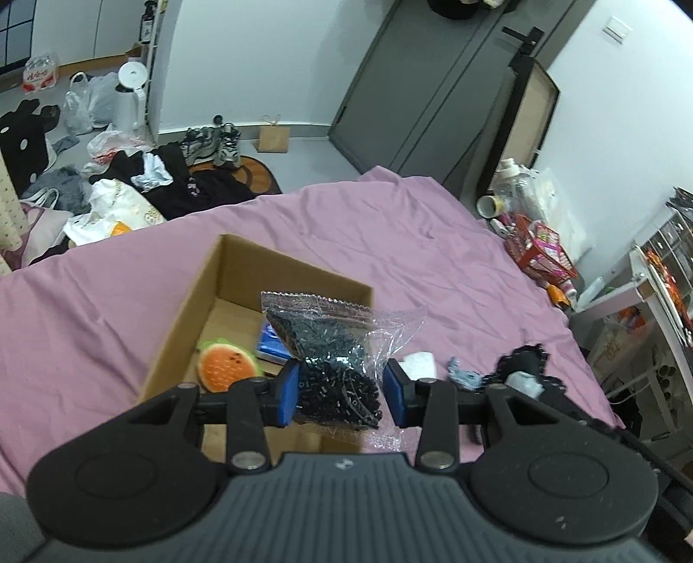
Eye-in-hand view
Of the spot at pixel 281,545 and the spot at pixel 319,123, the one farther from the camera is the spot at pixel 319,123.
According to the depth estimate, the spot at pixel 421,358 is 14.0 inches from the camera.
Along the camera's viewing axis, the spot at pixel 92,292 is 10.3 inches out.
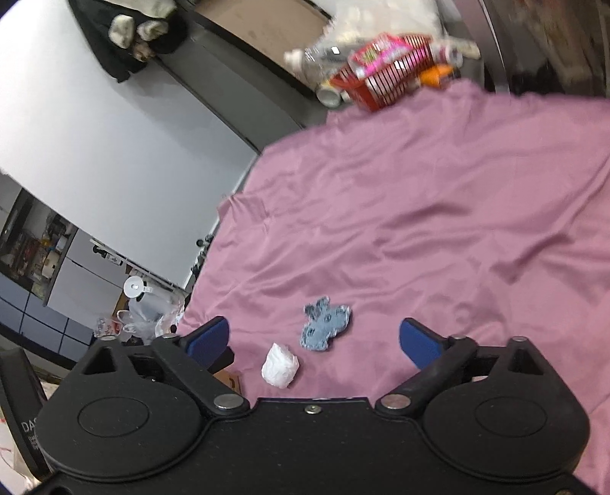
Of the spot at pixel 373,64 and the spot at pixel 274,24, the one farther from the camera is the spot at pixel 274,24.
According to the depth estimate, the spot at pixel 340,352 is 11.0 inches from the camera.
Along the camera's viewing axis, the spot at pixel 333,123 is 21.1 inches out.
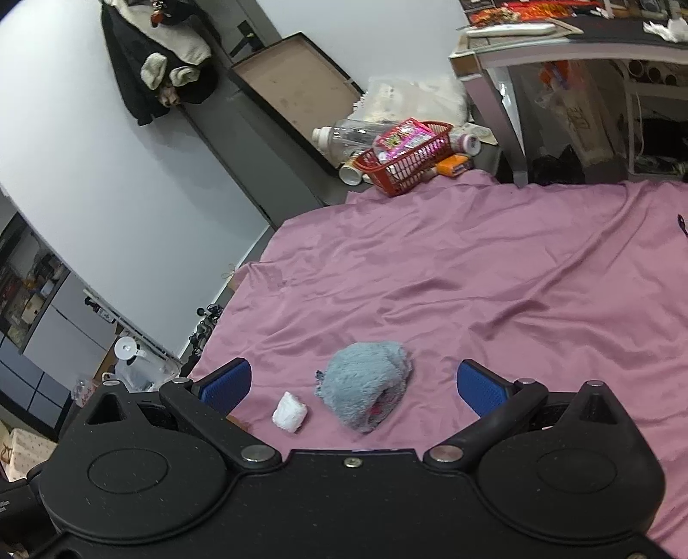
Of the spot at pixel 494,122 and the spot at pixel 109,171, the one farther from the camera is the spot at pixel 109,171.
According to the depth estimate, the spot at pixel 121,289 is 45.0 inches from the camera.
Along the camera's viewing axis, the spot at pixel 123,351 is 46.3 inches out.
